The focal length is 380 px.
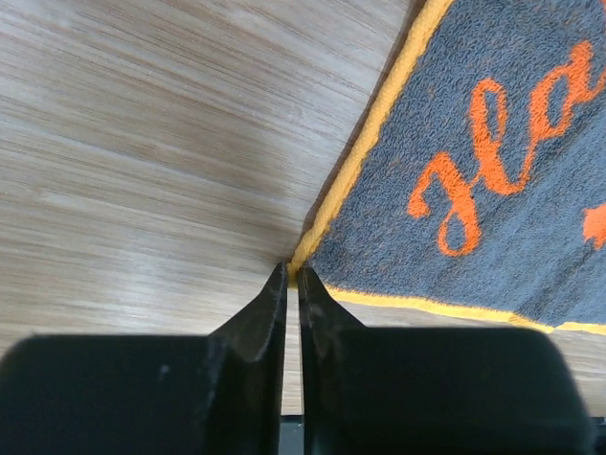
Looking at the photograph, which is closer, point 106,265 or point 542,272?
point 106,265

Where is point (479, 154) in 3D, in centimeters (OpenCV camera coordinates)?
(6.4, -2.7, 13.6)

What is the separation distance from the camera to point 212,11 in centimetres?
9.3

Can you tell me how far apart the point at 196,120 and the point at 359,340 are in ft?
0.300

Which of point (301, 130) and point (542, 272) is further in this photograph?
point (542, 272)

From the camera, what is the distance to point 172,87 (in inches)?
3.97

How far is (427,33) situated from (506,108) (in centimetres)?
4.3

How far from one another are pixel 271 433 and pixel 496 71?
0.400ft

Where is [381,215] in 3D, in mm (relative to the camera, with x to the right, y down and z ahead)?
(30, -5, 143)

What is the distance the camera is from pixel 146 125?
105 mm

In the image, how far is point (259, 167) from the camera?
12.1cm

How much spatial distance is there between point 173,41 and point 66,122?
0.119ft

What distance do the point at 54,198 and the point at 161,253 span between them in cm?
3.7

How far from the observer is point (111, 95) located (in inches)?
3.87

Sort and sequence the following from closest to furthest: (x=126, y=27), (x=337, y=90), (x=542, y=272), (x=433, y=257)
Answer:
1. (x=126, y=27)
2. (x=337, y=90)
3. (x=433, y=257)
4. (x=542, y=272)

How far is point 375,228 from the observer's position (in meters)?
0.146

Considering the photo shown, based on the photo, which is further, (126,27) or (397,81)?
(397,81)

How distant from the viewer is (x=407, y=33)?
0.107 metres

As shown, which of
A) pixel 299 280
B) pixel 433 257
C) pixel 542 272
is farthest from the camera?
pixel 542 272

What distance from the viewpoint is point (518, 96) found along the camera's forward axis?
0.413 ft

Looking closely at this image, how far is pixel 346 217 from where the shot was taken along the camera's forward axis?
0.140m

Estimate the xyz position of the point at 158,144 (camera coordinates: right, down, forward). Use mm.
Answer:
(-42, -24, 109)

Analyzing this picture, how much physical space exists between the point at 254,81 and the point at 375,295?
107 mm
